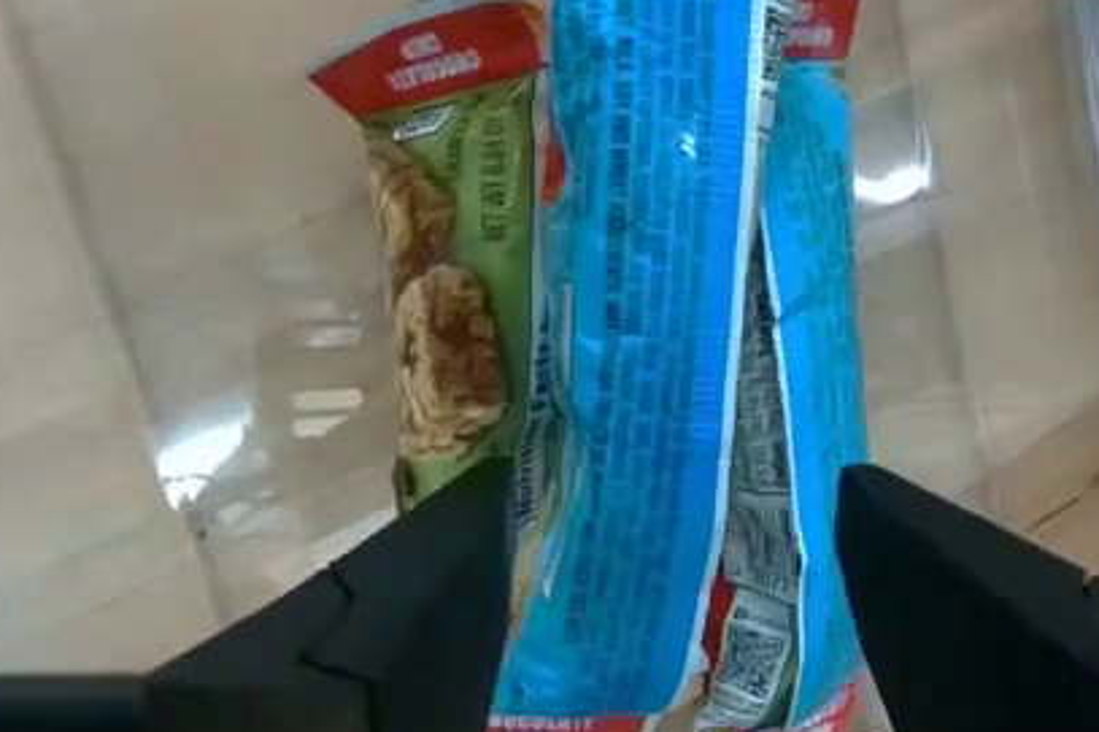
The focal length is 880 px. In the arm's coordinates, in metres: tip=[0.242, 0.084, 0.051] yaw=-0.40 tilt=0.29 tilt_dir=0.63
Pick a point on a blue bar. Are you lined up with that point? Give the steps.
Blue bar: at (649, 322)
Spot straight below the gripper: (680, 491)
Offset right in the image ≈ -0.004 m
Offset up in the image ≈ 0.023 m
Image right, in the arm's axes = (cos(yaw), sin(yaw)) = (cos(-0.40), sin(-0.40)) = (0.921, -0.389)
Image up, in the arm's axes = (-sin(yaw), cos(yaw)) = (0.389, 0.921)
Move = offset right × image right + offset up × image up = -0.004 × (0.921, -0.389) + 0.023 × (0.389, 0.921) = (0.005, 0.023) m
Goal = tip + move = (0.242, 0.084) + (0.005, 0.023) = (0.247, 0.107) m
Distance to move = √(0.005² + 0.023²) = 0.024 m
Lined up (within 0.02 m)? 0.024 ≥ 0.02, so no
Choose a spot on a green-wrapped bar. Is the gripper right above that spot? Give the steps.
Green-wrapped bar: at (438, 268)
Spot straight below the gripper: (680, 491)
Offset right in the image ≈ -0.033 m
Offset up in the image ≈ 0.031 m
Image right, in the arm's axes = (cos(yaw), sin(yaw)) = (cos(-0.40), sin(-0.40)) = (0.921, -0.389)
Image up, in the arm's axes = (-sin(yaw), cos(yaw)) = (0.389, 0.921)
Move = offset right × image right + offset up × image up = -0.033 × (0.921, -0.389) + 0.031 × (0.389, 0.921) = (-0.018, 0.041) m
Goal = tip + move = (0.242, 0.084) + (-0.018, 0.041) = (0.224, 0.125) m
Distance to move = √((-0.018)² + 0.041²) = 0.045 m
Lined up (within 0.02 m)? 0.045 ≥ 0.02, so no
